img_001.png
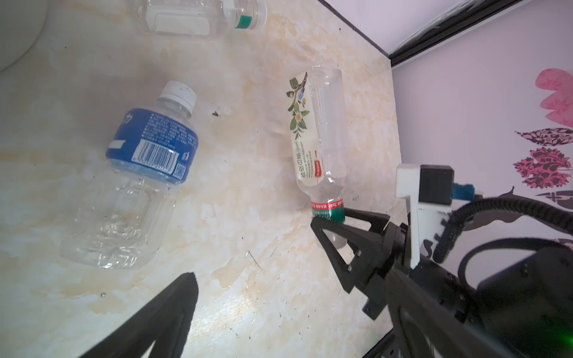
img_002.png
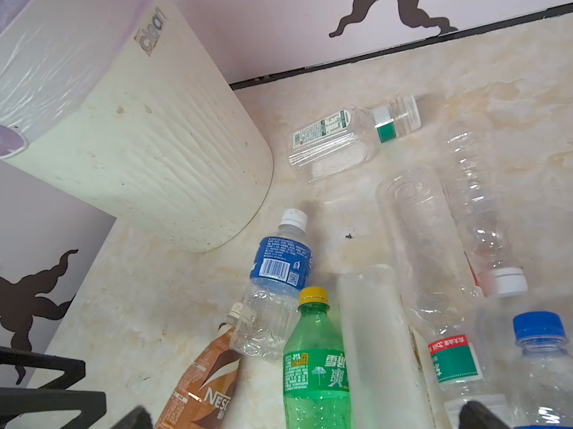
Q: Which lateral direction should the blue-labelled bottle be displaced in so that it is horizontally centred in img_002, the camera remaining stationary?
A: Left
